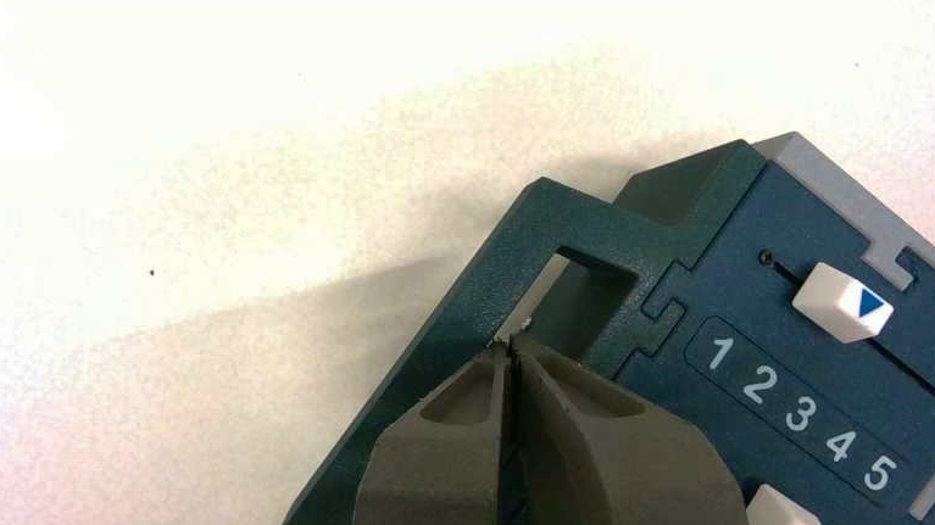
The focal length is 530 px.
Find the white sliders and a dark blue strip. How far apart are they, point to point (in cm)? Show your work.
White sliders: at (842, 301), depth ≈ 12.7 cm
Dark blue strip: at (796, 407), depth ≈ 14.3 cm
Difference in the image plane ≈ 3.0 cm
Depth difference = 14.3 - 12.7 = 1.6 cm
Distance = sqrt(difference in the image plane^2 + depth difference^2) = sqrt(3.0^2 + 1.6^2) = 3.4 cm
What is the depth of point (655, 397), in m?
0.139
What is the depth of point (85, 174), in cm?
20.2
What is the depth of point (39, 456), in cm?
20.6
